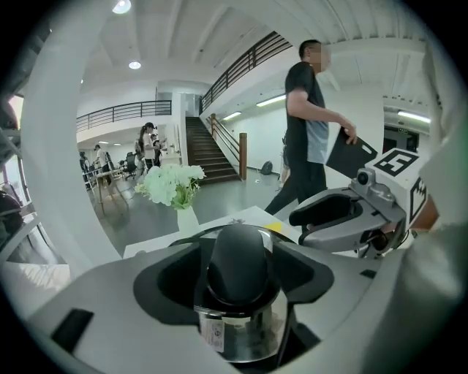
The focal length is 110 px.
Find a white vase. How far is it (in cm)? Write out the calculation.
Position in the image: (187, 221)
Edge pixels: (177, 224), (197, 220)
Apparent size = √((197 - 177)² + (224 - 220)²) = 20 px
Physical size ≈ 6.6 cm
Depth = focal length × physical size / apparent size = 110 × 6.6 / 20 = 36.3 cm
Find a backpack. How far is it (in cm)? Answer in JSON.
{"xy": [267, 168], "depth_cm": 364.3}
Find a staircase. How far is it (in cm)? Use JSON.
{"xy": [203, 151], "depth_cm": 347.1}
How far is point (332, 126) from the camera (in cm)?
186.5
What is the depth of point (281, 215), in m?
1.479
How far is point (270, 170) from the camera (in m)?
3.672
